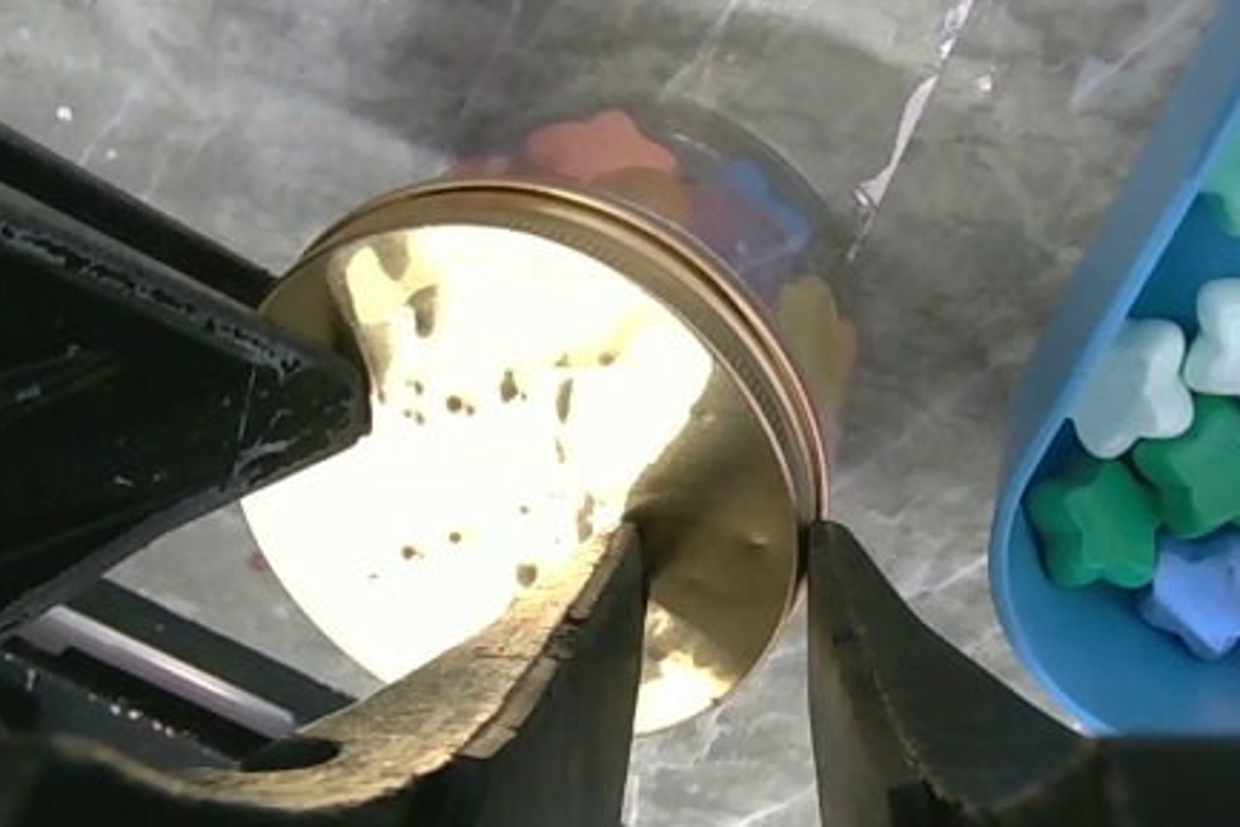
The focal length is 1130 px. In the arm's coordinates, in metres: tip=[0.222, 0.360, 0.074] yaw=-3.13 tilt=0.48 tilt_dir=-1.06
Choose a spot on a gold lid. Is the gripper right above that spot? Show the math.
Gold lid: pixel (577, 382)
Where the gripper would land: (720, 550)
Error right in the picture ≈ -0.018 m
Error up in the picture ≈ 0.023 m
Picture right, in the arm's axes = (cos(yaw), sin(yaw)) = (cos(-3.13), sin(-3.13)) = (-1.000, -0.012)
Picture up, in the arm's axes = (-sin(yaw), cos(yaw)) = (0.012, -1.000)
Move = error right × picture right + error up × picture up = -0.018 × (-1.000, -0.012) + 0.023 × (0.012, -1.000) = (0.018, -0.023) m
Target = tip + move = (0.222, 0.360) + (0.018, -0.023) = (0.240, 0.337) m
Distance to move = √(0.018² + (-0.023)²) = 0.029 m
Lined up (within 0.02 m)? 0.029 ≥ 0.02, so no
